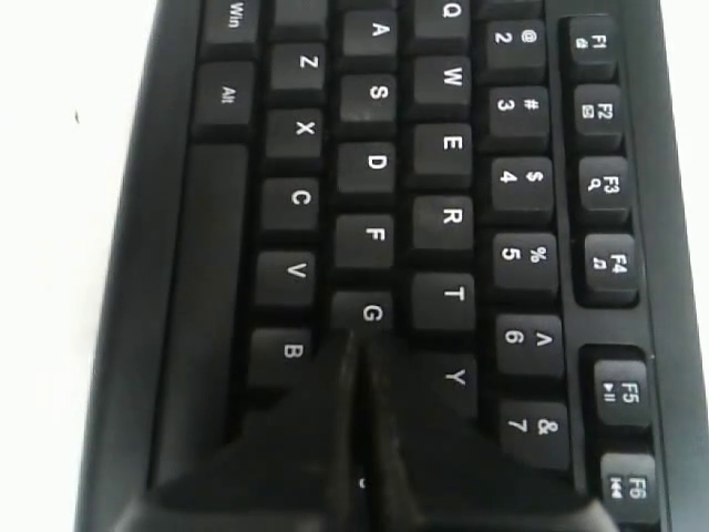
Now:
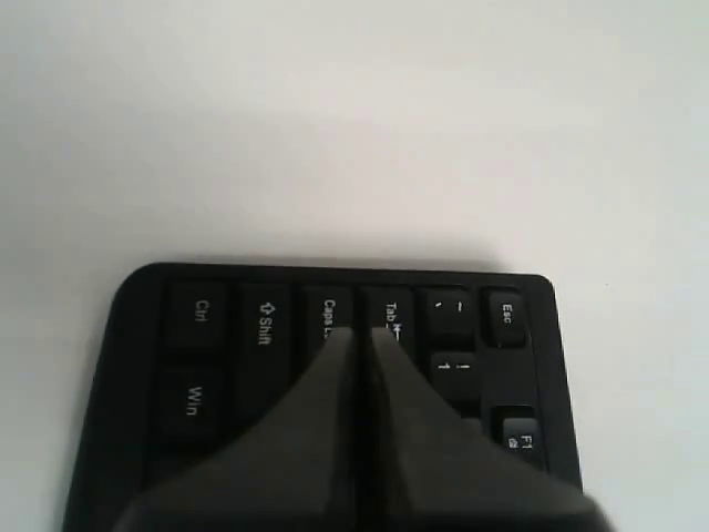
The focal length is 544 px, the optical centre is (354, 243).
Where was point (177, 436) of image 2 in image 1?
[222, 48]
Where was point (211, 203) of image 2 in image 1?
out of view
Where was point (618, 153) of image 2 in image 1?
out of view
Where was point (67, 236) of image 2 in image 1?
out of view
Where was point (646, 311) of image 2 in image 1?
out of view
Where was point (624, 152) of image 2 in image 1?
out of view
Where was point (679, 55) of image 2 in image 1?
out of view
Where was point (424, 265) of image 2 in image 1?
out of view
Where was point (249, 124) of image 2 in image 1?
out of view
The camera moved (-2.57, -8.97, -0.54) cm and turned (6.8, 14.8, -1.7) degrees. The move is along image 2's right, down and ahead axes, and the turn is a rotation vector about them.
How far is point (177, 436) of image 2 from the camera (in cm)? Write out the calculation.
Same point in image 1: (222, 48)
Lens distortion: small
With the camera's turn undone = (222, 48) rotated by (-6.8, -14.8, 1.7) degrees = (73, 97)
Disparity in y = 97 - 436 = -339 px
Pixels from centre = 97 - 243 = -146 px
Depth = (focal length × move down - pixels from centre × move ahead) / disparity = (544 × (-8.97) - (-146) × (-0.54)) / (-339) = (-4879.68 - 78.84) / (-339) = -4958.52 / (-339) = 14.6 cm
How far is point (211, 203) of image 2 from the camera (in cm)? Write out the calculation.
Same point in image 1: out of view, so can't triangulate
Estimated depth ≈ 19.0 cm
